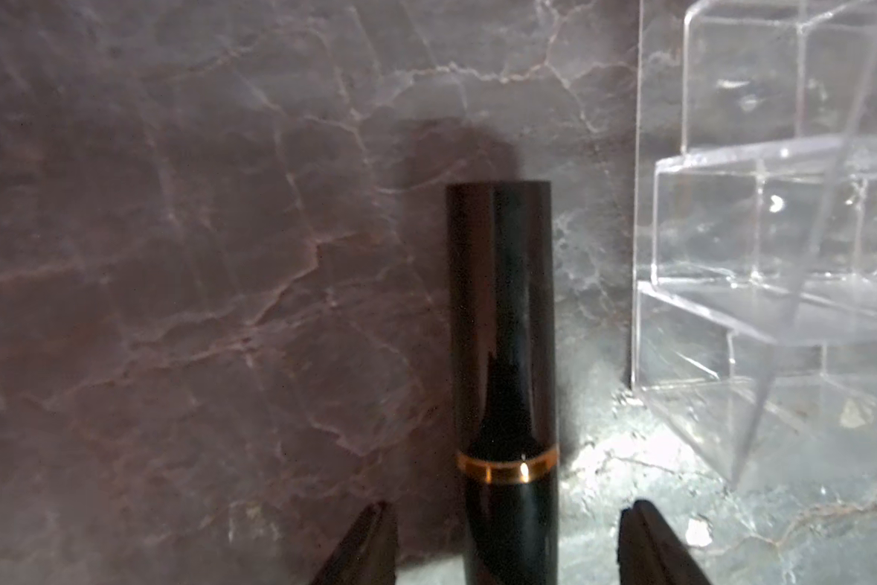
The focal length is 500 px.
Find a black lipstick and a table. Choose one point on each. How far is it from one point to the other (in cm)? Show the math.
Black lipstick: at (504, 356), depth ≈ 8.8 cm
Table: at (108, 185), depth ≈ 9.0 cm
Gap in the image plane ≈ 7.6 cm
Depth gap = 9.0 - 8.8 = 0.2 cm
Distance = sqrt(gap in the image plane^2 + depth gap^2) = sqrt(7.6^2 + 0.2^2) = 7.6 cm
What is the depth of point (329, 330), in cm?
9.9
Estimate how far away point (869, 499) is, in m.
0.129
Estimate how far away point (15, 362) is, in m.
0.090
